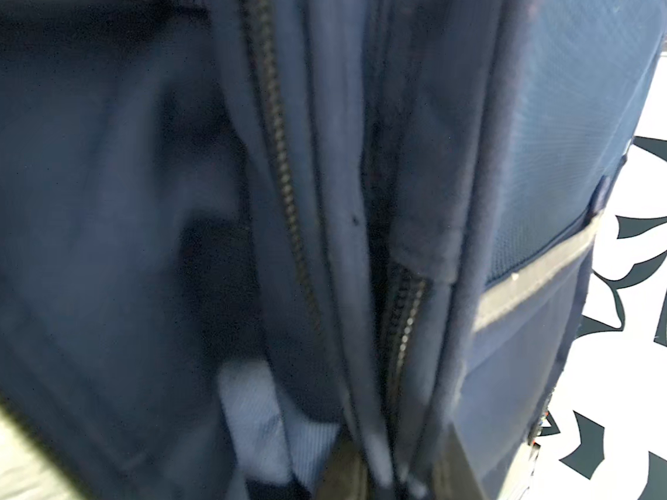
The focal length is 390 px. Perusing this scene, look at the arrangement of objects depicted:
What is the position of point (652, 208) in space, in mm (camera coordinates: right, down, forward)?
(568, -68, 619)

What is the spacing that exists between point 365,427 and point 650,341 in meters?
0.782

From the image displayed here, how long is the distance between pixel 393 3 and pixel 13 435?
0.421ft

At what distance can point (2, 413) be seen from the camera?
10.9 cm

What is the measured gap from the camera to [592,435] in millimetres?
689

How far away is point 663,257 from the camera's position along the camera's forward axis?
61.1cm

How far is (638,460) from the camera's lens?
0.642 meters

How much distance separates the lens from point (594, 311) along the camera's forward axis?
0.685 metres

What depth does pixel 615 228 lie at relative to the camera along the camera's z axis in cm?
66.0

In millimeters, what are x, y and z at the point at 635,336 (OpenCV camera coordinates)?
(536, 145, 641)

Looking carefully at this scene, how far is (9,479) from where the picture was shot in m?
0.115

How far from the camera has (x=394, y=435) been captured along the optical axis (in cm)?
8.0

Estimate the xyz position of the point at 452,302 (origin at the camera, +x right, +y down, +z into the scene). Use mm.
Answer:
(23, 9, 71)

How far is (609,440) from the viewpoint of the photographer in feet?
2.201
